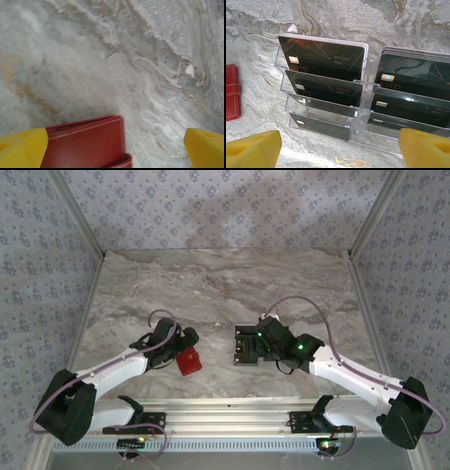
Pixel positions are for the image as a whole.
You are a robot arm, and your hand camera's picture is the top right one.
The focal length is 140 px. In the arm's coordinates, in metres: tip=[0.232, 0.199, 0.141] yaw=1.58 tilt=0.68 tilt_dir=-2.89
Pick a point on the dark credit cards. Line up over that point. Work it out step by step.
Dark credit cards: pixel (327, 63)
Where the gripper would land: (354, 123)
Gap right in the picture: about -0.017 m
Gap up in the picture: about 0.065 m
Picture right, in the arm's axes = (cos(yaw), sin(yaw)) = (cos(1.58), sin(1.58)) = (-0.009, 1.000)
Picture up, in the arm's axes = (-sin(yaw), cos(yaw)) = (-1.000, -0.009)
Move = gap right * picture right + gap up * picture up = -0.017 * (-0.009, 1.000) + 0.065 * (-1.000, -0.009) = (-0.065, -0.018) m
New position = tip + move = (0.232, 0.199) + (-0.065, -0.018) = (0.167, 0.181) m
Distance to move = sqrt((-0.065)^2 + (-0.018)^2) = 0.067 m
Lined up already (within 0.02 m)? 0.067 >= 0.02, so no
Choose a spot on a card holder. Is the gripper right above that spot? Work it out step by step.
Card holder: pixel (232, 92)
Where the gripper would land: (354, 123)
Gap right in the picture: about -0.218 m
Gap up in the picture: about 0.056 m
Picture right, in the arm's axes = (cos(yaw), sin(yaw)) = (cos(1.58), sin(1.58)) = (-0.009, 1.000)
Picture up, in the arm's axes = (-sin(yaw), cos(yaw)) = (-1.000, -0.009)
Move = gap right * picture right + gap up * picture up = -0.218 * (-0.009, 1.000) + 0.056 * (-1.000, -0.009) = (-0.054, -0.219) m
New position = tip + move = (0.232, 0.199) + (-0.054, -0.219) = (0.178, -0.020) m
Distance to move = sqrt((-0.054)^2 + (-0.219)^2) = 0.226 m
Lined up (within 0.02 m)? 0.226 >= 0.02, so no
